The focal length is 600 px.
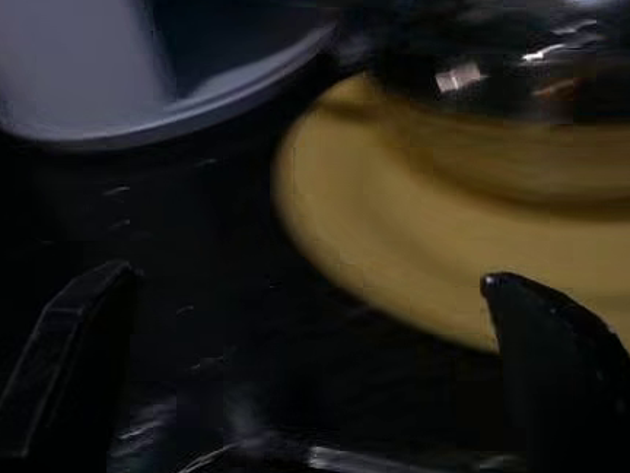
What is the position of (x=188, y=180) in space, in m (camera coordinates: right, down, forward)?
(-0.061, -0.027, 0.282)

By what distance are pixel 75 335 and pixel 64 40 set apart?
0.257 metres

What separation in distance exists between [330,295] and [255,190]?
79 mm

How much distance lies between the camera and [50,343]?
0.075m

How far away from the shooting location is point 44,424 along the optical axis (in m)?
0.066

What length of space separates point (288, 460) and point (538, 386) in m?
0.089

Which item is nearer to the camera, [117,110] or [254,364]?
[254,364]

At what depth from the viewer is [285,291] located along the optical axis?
210mm

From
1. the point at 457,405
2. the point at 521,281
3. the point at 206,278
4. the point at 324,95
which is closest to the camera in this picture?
the point at 521,281

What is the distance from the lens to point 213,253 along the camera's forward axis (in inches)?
9.22

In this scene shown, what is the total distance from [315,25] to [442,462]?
0.896 ft

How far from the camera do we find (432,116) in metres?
0.208

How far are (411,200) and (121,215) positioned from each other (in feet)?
0.439

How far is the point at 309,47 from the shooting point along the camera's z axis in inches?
13.04

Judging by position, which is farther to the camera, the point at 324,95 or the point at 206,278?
the point at 324,95

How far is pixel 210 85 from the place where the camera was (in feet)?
1.027

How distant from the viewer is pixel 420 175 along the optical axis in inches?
9.39

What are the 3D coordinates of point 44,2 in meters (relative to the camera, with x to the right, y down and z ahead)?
(-0.131, -0.114, 0.274)

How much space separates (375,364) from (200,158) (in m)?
0.159

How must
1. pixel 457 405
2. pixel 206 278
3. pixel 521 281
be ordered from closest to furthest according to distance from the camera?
pixel 521 281
pixel 457 405
pixel 206 278

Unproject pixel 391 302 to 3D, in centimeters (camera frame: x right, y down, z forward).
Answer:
(2.4, 2.1, 19.1)

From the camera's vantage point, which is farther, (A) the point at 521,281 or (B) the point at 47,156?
(B) the point at 47,156

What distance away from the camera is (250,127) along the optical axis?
312 millimetres
